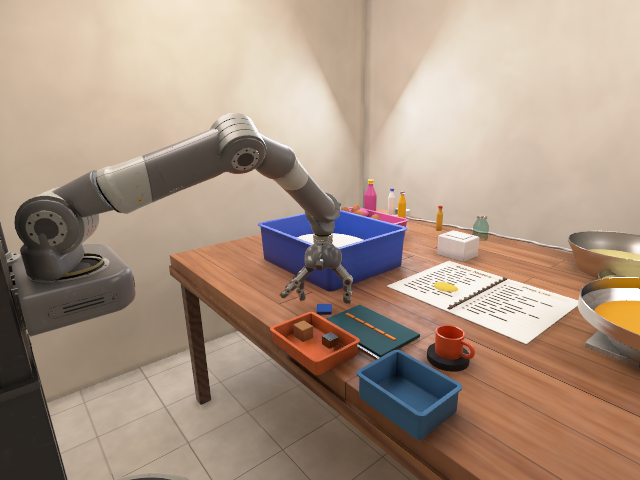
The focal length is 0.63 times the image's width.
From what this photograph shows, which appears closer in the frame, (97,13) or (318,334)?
(318,334)

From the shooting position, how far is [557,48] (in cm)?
192.7

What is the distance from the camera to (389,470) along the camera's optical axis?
1.641 m

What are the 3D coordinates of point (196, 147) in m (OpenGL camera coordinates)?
(-0.246, 0.184, -0.810)

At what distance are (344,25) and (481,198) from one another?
1442mm

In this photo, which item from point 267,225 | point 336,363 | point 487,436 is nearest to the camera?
point 487,436

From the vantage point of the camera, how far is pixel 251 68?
7.695 feet

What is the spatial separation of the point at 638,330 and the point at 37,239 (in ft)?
4.513

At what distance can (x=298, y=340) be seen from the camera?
112.8 cm

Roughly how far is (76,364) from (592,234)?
99.61 inches

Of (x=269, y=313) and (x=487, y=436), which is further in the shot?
(x=269, y=313)

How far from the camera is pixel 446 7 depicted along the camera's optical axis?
91.09 inches

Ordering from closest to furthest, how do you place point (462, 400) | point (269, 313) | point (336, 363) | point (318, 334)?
1. point (462, 400)
2. point (336, 363)
3. point (318, 334)
4. point (269, 313)

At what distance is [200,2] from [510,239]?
77.05 inches

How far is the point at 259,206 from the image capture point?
259.0cm

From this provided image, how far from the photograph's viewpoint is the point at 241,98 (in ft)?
7.706

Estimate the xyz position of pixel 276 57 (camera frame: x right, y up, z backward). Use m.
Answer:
(-0.260, 1.090, -2.429)

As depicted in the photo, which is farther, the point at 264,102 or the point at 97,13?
the point at 264,102

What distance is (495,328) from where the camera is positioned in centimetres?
116.4

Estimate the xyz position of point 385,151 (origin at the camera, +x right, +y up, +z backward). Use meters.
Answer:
(0.465, 0.629, -2.890)

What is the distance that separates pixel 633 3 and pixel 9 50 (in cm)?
257.6

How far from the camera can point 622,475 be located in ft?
2.310

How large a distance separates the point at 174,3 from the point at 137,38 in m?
0.266
